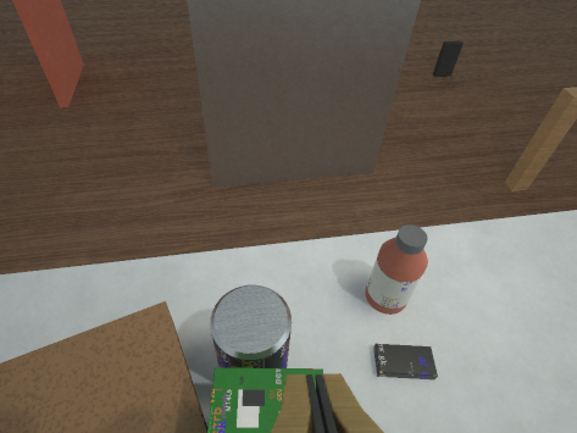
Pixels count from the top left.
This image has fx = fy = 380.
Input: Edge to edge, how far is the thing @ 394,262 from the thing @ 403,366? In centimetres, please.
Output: 4.4
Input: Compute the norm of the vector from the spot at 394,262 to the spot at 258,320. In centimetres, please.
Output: 16.4
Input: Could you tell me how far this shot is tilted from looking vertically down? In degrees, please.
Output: 42
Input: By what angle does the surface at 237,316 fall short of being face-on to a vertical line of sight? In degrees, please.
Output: 0
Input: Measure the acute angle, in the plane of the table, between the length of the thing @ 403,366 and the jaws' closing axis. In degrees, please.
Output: 3
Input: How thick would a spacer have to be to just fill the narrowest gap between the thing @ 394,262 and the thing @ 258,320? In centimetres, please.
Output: 12.5
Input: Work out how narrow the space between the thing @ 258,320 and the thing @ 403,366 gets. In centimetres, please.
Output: 9.9
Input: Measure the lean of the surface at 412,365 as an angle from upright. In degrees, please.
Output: 90
